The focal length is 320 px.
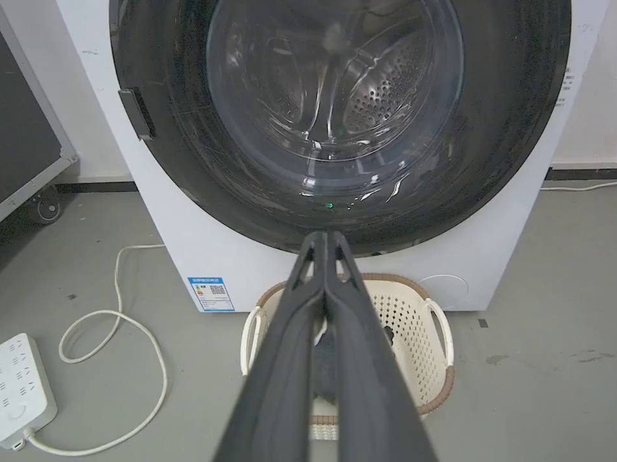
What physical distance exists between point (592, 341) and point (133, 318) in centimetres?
98.5

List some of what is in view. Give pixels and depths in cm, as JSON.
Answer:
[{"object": "whole white power strip", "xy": [15, 388], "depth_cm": 61.8}, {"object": "perforated drum", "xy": [375, 97], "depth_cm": 41.0}, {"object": "grey floor", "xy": [567, 398], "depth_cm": 50.1}]

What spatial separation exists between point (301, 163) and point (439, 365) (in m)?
0.36

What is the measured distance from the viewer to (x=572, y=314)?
2.027 ft

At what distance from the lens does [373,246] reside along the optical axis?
0.46 meters

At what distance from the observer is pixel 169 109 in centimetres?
38.8

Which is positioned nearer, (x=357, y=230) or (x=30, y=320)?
(x=357, y=230)

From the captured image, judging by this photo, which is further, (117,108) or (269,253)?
(269,253)

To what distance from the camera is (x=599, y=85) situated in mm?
785

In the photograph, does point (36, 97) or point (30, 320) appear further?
point (36, 97)

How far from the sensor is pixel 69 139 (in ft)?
3.58

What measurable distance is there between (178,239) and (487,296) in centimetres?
58.9

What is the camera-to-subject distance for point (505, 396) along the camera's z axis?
521 millimetres

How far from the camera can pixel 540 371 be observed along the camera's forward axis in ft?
1.78

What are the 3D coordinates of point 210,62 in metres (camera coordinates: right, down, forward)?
(-0.119, -0.204, 0.379)

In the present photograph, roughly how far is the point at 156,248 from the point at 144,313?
0.775 feet

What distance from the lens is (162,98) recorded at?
38.0 centimetres

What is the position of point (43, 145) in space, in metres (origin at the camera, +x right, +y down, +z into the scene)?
(-0.836, -0.269, 1.013)
